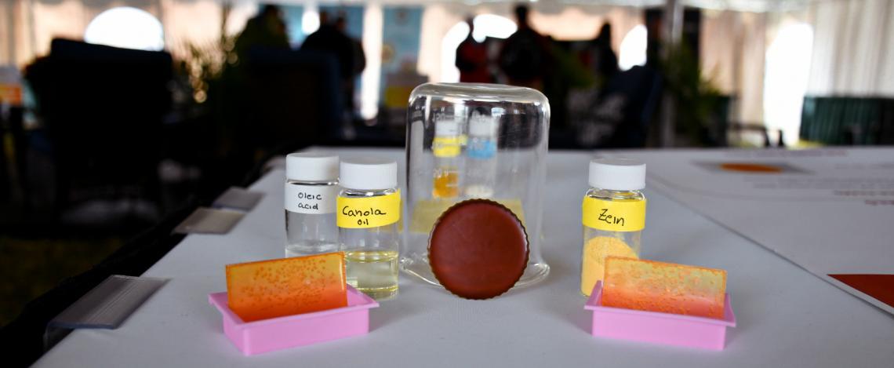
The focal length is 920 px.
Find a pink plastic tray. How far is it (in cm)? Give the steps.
Position in the image: (296, 324)
Endpoints: (224, 331), (368, 318)
Size in pixels = √((368 − 224)² + (331 − 318)²) = 145 px
True size ≈ 5.3 cm
Depth = focal length × true size / size in pixels = 920 × 5.3 / 145 = 33.6 cm
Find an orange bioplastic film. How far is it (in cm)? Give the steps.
Position in the image: (663, 287)
Endpoints: (604, 280), (724, 293)
Size in pixels = √((724 − 604)² + (293 − 280)²) = 121 px
True size ≈ 4.8 cm
Depth = focal length × true size / size in pixels = 920 × 4.8 / 121 = 36.5 cm
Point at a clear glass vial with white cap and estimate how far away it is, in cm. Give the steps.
Position in the image: (370, 224)
Endpoints: (365, 158), (376, 298)
Size in pixels = √((376 − 365)² + (298 − 158)²) = 140 px
True size ≈ 6.0 cm
Depth = focal length × true size / size in pixels = 920 × 6.0 / 140 = 39.4 cm
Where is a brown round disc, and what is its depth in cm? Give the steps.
Position in the image: (478, 249)
Endpoints: (433, 271), (524, 227)
Size in pixels = √((524 − 433)² + (271 − 227)²) = 101 px
True size ≈ 4.2 cm
Depth = focal length × true size / size in pixels = 920 × 4.2 / 101 = 38.3 cm
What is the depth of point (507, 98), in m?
0.454
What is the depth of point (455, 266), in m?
0.383
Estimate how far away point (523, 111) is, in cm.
45.9
